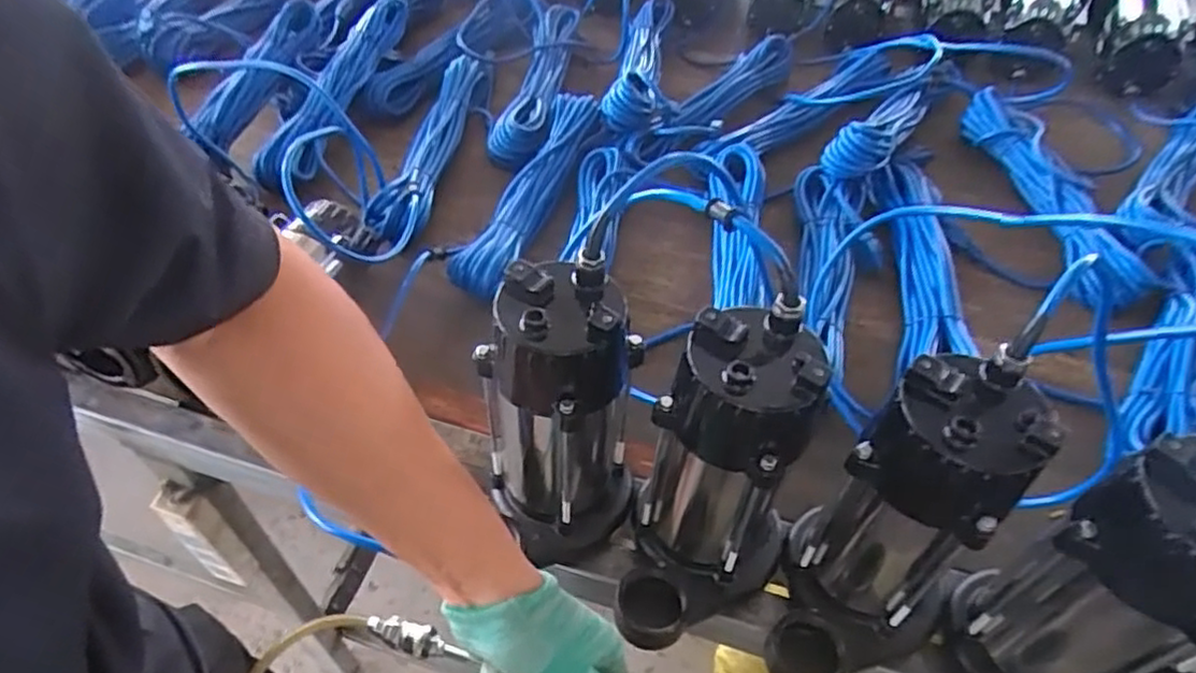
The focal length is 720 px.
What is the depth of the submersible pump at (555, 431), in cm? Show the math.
Endpoints: (555, 261), (548, 565)
Physical span ~ 22.5 cm
Apparent span = sqrt((555 - 548)**2 + (565 - 261)**2) = 304 px
Depth = focal length * physical span / apparent span = 720 * 22.5 / 304 = 53.3 cm
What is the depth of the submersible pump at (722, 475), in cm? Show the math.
Endpoints: (778, 298), (673, 643)
Physical span ~ 24.8 cm
Apparent span = sqrt((778 - 673)**2 + (643 - 298)**2) = 361 px
Depth = focal length * physical span / apparent span = 720 * 24.8 / 361 = 49.5 cm
